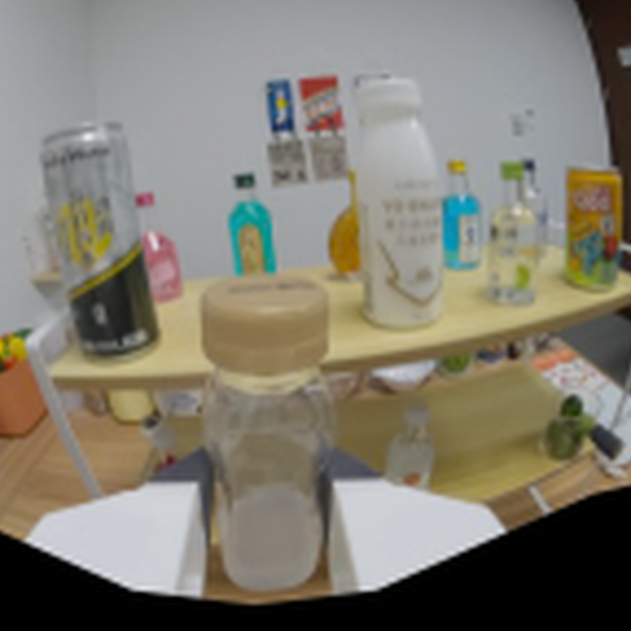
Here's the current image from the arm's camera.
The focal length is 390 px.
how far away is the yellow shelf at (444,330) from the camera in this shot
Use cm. 22.4 cm
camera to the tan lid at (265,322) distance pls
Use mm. 87 mm
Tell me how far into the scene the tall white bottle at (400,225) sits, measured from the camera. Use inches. 8.1 in
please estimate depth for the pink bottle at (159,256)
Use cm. 30.5 cm
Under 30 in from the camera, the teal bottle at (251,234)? Yes
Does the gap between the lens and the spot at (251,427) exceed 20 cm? No
